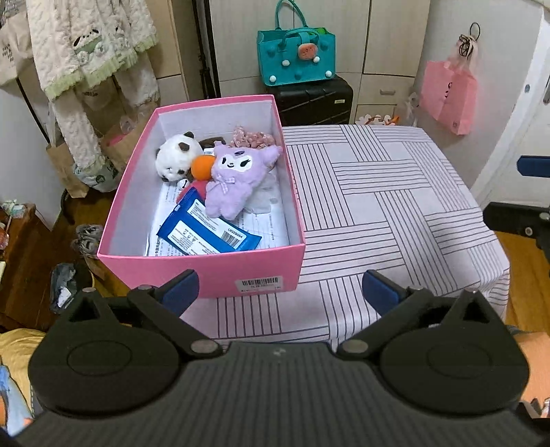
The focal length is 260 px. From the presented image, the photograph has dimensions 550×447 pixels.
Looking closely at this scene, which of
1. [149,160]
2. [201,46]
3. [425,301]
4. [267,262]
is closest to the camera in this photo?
[425,301]

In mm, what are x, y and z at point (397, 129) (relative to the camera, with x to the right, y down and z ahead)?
(268, -187, 509)

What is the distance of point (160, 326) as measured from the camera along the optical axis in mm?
64

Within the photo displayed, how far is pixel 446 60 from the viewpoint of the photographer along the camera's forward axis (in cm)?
81.9

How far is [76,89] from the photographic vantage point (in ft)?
1.782

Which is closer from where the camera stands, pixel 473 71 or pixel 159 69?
pixel 473 71

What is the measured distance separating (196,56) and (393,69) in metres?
0.985

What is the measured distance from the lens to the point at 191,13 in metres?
0.884

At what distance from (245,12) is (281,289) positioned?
0.990m

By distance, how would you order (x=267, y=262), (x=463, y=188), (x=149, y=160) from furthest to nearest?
1. (x=463, y=188)
2. (x=149, y=160)
3. (x=267, y=262)

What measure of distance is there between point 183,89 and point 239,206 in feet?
3.480

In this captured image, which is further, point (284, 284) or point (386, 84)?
point (386, 84)

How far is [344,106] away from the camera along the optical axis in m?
0.955

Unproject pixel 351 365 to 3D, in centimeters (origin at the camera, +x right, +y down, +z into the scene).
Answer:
(1.7, 3.4, 4.9)

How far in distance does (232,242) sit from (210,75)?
1.163 meters

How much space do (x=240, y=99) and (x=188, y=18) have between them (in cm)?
95.4

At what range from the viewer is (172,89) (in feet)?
3.489

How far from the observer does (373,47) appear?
94.4cm

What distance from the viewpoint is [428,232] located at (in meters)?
0.340

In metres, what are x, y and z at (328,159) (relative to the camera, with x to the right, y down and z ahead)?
(0.090, -0.095, 0.438)

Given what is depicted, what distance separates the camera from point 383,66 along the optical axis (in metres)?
1.023

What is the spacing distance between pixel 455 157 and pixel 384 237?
91.9cm

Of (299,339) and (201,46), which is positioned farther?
(201,46)
